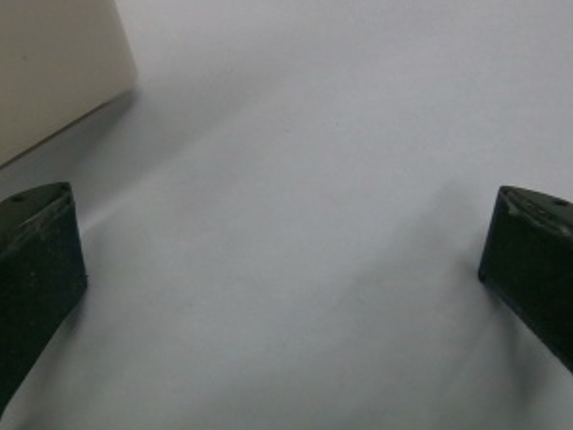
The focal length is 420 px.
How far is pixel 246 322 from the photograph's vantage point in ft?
0.305

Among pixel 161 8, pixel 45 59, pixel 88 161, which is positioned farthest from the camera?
pixel 161 8

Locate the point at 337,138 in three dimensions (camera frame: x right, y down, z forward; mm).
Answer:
(14, -21, 115)

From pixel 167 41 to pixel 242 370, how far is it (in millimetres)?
95

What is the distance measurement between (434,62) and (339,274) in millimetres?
74

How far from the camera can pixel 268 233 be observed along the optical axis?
102mm

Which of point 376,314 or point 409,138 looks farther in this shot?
point 409,138

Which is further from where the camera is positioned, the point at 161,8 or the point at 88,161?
the point at 161,8

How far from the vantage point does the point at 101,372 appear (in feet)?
0.281

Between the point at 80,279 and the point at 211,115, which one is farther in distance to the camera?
the point at 211,115

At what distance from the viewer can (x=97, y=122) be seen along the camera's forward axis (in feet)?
0.358

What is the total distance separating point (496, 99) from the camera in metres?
0.126

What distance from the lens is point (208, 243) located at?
99mm

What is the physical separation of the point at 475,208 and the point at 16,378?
10.5 centimetres

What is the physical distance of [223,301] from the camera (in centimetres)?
9.4

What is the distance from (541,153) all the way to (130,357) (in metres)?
0.117

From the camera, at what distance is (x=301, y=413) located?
0.285 ft

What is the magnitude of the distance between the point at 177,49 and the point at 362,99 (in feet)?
0.185

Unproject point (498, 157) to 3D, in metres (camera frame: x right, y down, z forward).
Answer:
(0.057, -0.015, 0.117)

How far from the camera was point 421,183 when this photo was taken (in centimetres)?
11.2

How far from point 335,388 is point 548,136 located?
91mm

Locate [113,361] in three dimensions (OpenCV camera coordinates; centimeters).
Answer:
(-3.7, 3.1, 8.7)

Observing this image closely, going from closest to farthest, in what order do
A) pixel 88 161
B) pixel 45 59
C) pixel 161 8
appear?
pixel 45 59
pixel 88 161
pixel 161 8
